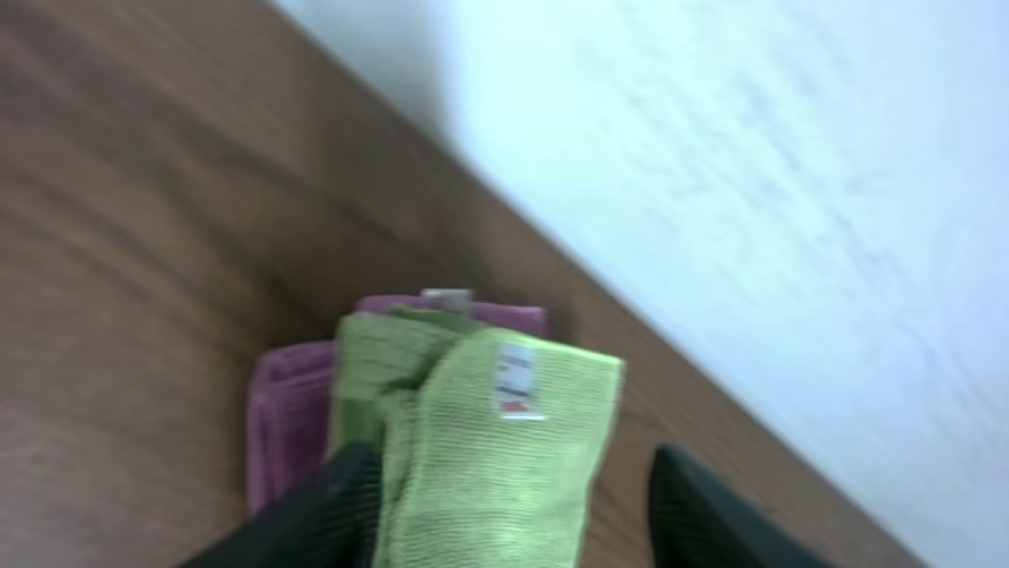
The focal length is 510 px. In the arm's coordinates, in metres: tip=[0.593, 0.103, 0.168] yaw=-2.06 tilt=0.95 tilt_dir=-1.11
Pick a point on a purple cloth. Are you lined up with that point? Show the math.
Purple cloth: pixel (292, 376)
Spot straight below the gripper: (273, 440)
Gap right in the picture ≈ 0.006 m
Gap up in the picture ≈ 0.026 m
Picture right, in the arm's axes = (cos(yaw), sin(yaw)) = (cos(-2.06), sin(-2.06)) = (-0.470, -0.883)
Picture up, in the arm's axes = (-sin(yaw), cos(yaw)) = (0.883, -0.470)
Move = gap right × picture right + gap up × picture up = 0.006 × (-0.470, -0.883) + 0.026 × (0.883, -0.470) = (0.020, -0.018) m
Target = tip + move = (0.593, 0.103) + (0.020, -0.018) = (0.613, 0.085) m
Length of the move = √(0.020² + (-0.018)²) = 0.027 m
Lined up (within 0.02 m)? 0.027 ≥ 0.02, so no
